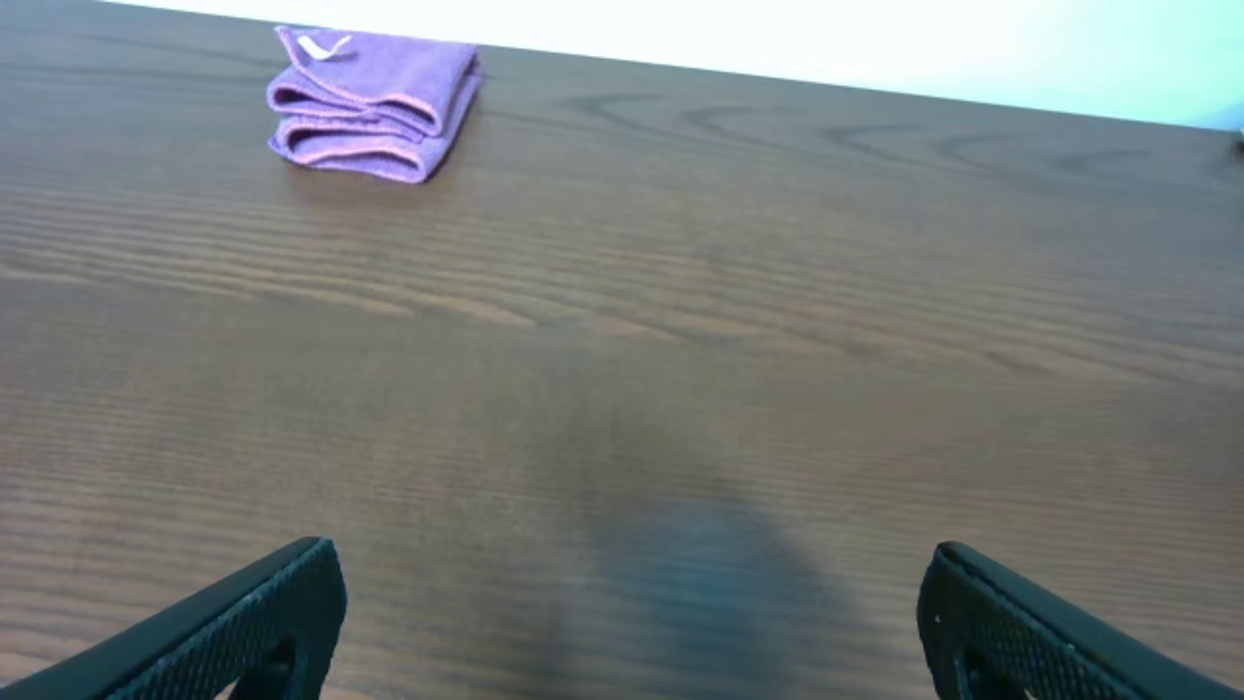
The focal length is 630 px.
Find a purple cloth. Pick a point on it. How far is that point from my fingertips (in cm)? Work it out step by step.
Where the fingertips would meet: at (621, 574), depth ≈ 9.5 cm
Purple cloth: at (374, 104), depth ≈ 37.7 cm
Ahead = object depth - fingertip depth = 37.7 - 9.5 = 28.2 cm
Right of the fingertips ≈ -15.1 cm
Down from the fingertips ≈ -18.2 cm
Straight-line distance = √(ahead² + right² + down²) = √(28.2² + (-15.1)² + (-18.2)²) = 36.8 cm
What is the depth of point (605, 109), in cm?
49.3
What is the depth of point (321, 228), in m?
0.36
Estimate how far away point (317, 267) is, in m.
0.33
